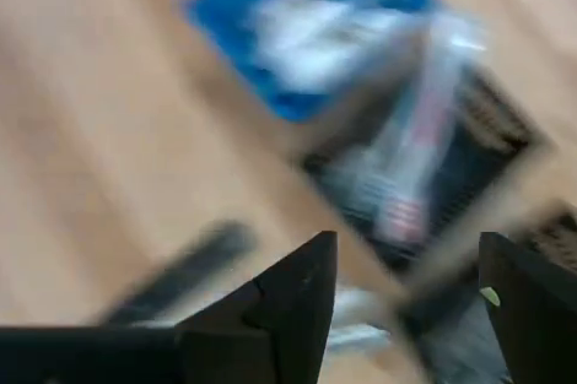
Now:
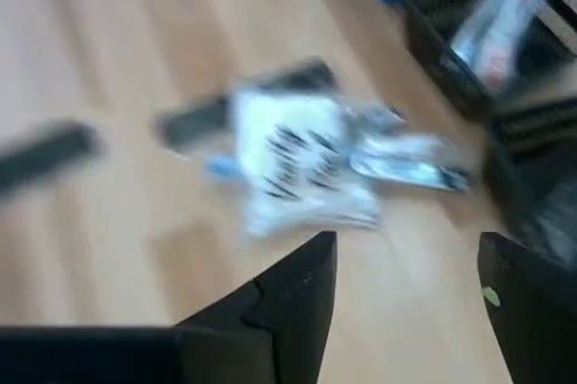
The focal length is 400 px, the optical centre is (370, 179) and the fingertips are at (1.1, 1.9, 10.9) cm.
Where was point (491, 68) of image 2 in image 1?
[402, 217]
